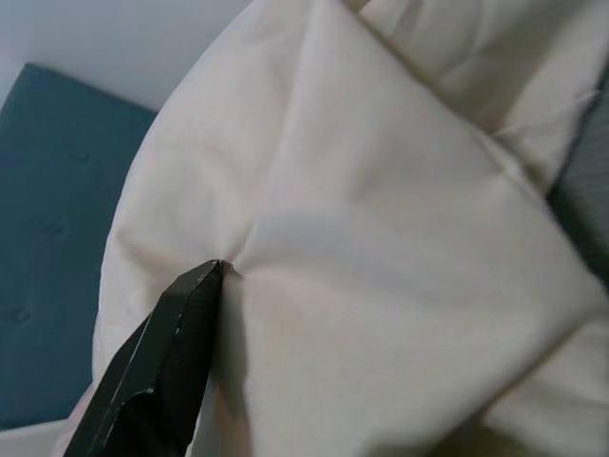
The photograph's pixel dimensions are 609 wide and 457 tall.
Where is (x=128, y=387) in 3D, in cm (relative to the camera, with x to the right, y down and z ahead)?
(-3.2, 3.0, 7.0)

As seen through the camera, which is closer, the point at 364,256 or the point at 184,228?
the point at 364,256

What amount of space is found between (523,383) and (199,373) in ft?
0.213

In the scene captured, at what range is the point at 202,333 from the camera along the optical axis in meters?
0.089

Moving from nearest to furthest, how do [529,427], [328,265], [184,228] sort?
[529,427] → [328,265] → [184,228]

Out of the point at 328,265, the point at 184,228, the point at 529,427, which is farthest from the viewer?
the point at 184,228

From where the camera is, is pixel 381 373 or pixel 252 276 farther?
pixel 252 276

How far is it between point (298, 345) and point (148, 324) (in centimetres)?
3.3

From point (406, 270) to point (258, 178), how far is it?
50mm

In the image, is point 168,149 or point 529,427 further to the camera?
point 168,149

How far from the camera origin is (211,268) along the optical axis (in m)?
0.097

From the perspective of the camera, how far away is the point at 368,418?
7.2 cm

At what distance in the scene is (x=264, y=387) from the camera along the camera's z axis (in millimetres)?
87

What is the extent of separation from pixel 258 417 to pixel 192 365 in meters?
0.018

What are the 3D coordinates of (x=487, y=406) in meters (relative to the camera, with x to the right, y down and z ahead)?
(0.032, 0.032, 0.067)

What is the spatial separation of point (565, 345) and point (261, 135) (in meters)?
0.086

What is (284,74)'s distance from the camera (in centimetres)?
11.1

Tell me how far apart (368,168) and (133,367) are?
0.206 ft

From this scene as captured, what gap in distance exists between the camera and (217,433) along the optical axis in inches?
3.47

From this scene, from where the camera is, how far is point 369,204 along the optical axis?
0.273ft

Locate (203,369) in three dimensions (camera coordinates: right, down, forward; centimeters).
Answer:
(-2.3, 3.4, 8.8)

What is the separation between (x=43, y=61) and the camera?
90.6cm

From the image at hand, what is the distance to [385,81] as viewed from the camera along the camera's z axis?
9.3cm
